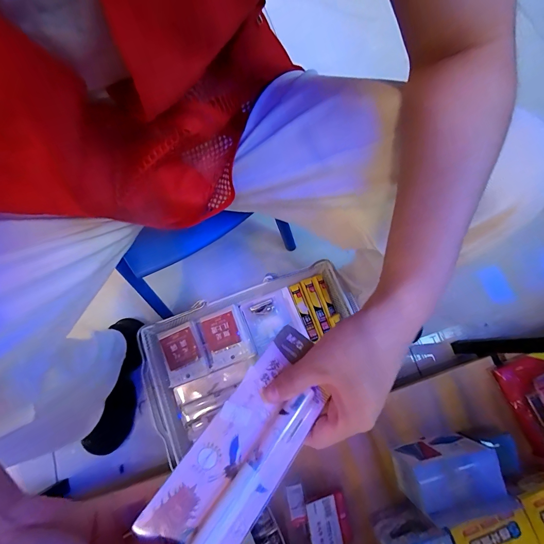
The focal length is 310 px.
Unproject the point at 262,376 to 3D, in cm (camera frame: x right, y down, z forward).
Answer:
(-0.7, 8.1, 24.2)

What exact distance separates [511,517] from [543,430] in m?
0.17

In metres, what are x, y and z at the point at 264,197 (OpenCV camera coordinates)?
(-0.010, -0.093, 0.392)

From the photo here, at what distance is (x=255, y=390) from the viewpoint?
9.27 inches

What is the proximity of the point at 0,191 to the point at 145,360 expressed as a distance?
357mm

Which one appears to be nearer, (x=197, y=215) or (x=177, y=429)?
(x=197, y=215)

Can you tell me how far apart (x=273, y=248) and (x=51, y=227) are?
1.638 feet

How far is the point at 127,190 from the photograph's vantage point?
11.63 inches

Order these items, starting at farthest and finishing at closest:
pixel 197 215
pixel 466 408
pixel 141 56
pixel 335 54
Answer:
1. pixel 466 408
2. pixel 197 215
3. pixel 335 54
4. pixel 141 56

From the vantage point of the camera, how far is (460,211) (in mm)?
219

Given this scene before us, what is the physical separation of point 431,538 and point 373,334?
1.366ft

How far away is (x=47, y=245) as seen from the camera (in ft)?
1.08

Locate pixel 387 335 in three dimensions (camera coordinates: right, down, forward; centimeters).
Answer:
(7.6, 4.2, 20.4)

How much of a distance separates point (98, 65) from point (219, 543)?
0.31 meters

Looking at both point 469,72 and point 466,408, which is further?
point 466,408

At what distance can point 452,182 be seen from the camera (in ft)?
0.73

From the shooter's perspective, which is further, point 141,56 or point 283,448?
point 283,448

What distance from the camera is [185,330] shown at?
54.9cm

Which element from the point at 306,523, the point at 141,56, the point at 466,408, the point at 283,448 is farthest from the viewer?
the point at 466,408

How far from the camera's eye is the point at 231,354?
0.55m

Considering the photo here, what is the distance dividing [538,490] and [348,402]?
463 millimetres

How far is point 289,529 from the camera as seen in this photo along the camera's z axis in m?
0.50

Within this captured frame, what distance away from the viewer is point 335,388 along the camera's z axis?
213 mm
